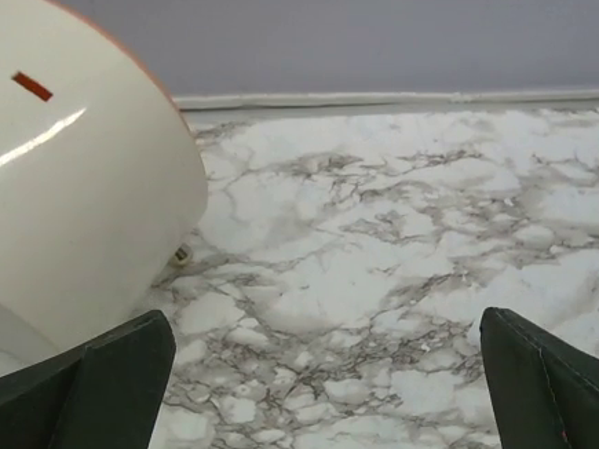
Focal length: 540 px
- From where this photo was taken, how far away is the point at (298, 108)?
Options: 112.2 cm | 23.4 cm | 39.5 cm | 66.6 cm
- 66.6 cm
- From where this photo was taken, how far away is the point at (577, 10)?
Options: 60.6 cm | 109.2 cm
- 60.6 cm
- From where this photo was taken, how far away is the point at (417, 287)?
Options: 52.0 cm | 202.2 cm | 102.5 cm | 26.3 cm
- 52.0 cm
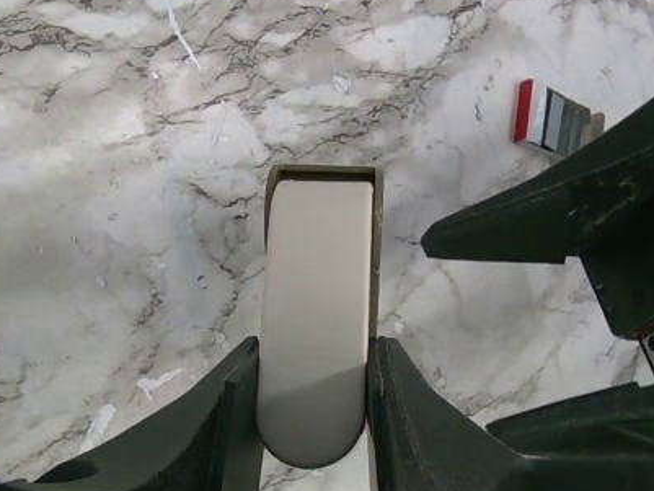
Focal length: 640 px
- From where this photo was taken, how far away is the point at (517, 84)?
Options: 38.5 cm | 63.2 cm | 23.5 cm | 103.8 cm
- 38.5 cm
- From where this photo was taken, how far away is the point at (653, 188)?
Options: 58.2 cm | 94.1 cm | 36.0 cm | 22.3 cm
- 22.3 cm
- From where this photo was taken, how far away is the point at (576, 12)?
Options: 28.9 cm | 42.4 cm
- 42.4 cm
